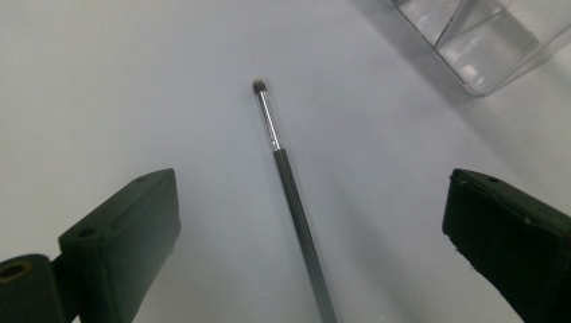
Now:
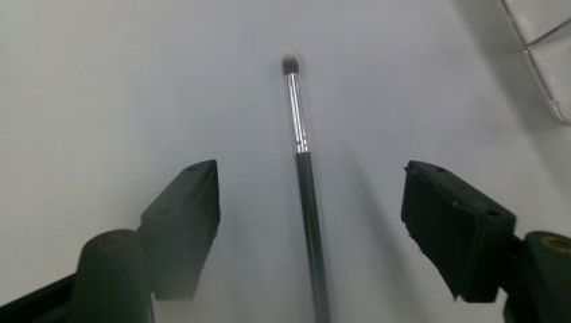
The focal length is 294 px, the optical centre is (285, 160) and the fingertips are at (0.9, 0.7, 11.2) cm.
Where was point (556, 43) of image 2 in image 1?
[451, 41]
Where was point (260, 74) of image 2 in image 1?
[236, 97]
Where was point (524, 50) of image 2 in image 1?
[433, 50]
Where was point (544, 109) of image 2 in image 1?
[460, 89]
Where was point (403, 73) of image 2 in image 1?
[348, 79]
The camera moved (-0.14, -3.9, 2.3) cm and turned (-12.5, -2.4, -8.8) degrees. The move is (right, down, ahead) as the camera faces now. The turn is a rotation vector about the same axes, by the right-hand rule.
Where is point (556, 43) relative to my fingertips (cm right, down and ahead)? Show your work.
Same point in image 1: (451, 41)
Lens distortion: small
Corrected for the turn = (451, 41) rotated by (12.5, 2.4, 8.8) degrees = (512, -13)
Parallax in y = -13 - 43 = -56 px
Pixels from centre = -13 - 160 = -173 px
Depth = (focal length × move down - pixels from centre × move ahead) / parallax = (294 × (-3.9) - (-173) × 2.3) / (-56) = (-1146.6 - (-397.9)) / (-56) = -748.7 / (-56) = 13.4 cm
Right of the camera ≈ 12.5 cm
Down from the camera ≈ -5.4 cm
From the fingertips = (right, down, depth) - fingertips = (12.5, -5.4, 13.4) - (0.9, 0.7, 11.2) = (11.6, -6.1, 2.2) cm
Between the fingers? no
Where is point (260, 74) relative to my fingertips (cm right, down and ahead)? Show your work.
Same point in image 1: (236, 97)
Lens distortion: small
Corrected for the turn = (236, 97) rotated by (12.5, 2.4, 8.8) degrees = (261, 20)
Parallax in y = 20 - 74 = -54 px
Pixels from centre = 20 - 160 = -140 px
Depth = (focal length × move down - pixels from centre × move ahead) / parallax = (294 × (-3.9) - (-140) × 2.3) / (-54) = (-1146.6 - (-322)) / (-54) = -824.6 / (-54) = 15.3 cm
Right of the camera = (x - centre x) × depth / focal length = (260 - 285) × 15.3 / 294 = -1.3 cm
Down from the camera = (y - centre y) × depth / focal length = (74 - 160) × 15.3 / 294 = -4.5 cm
From the fingertips = (right, down, depth) - fingertips = (-1.3, -4.5, 15.3) - (0.9, 0.7, 11.2) = (-2.2, -5.2, 4.1) cm
Between the fingers? no
